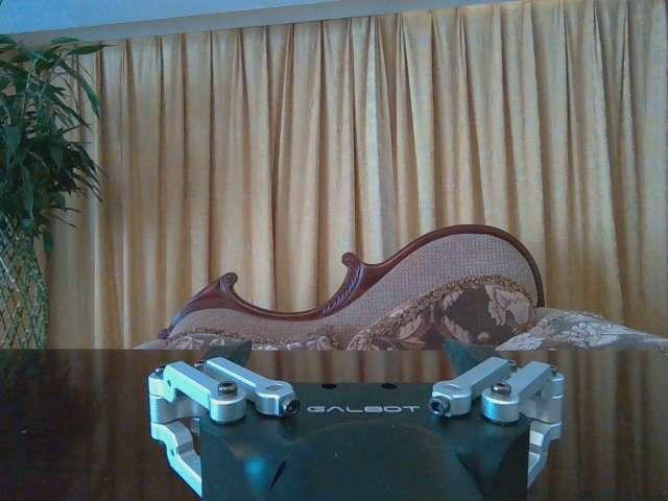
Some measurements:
depth from camera for the spot at (190, 99)
[m] Just the number. Answer: 2.48
depth from camera for the spot at (524, 140)
[m] Just the number. Answer: 2.26
depth from camera for the spot at (389, 335)
[m] Just the number. Answer: 1.52
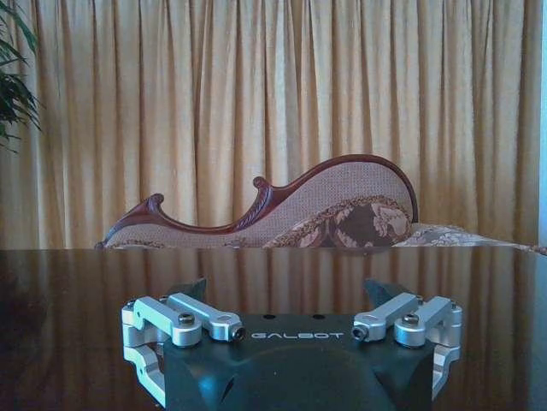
depth from camera for the spot at (482, 141)
[m] Just the number. Answer: 2.25
depth from camera for the spot at (195, 125)
[m] Just the number. Answer: 2.28
depth from camera for the spot at (153, 219)
[m] Just the number. Answer: 1.79
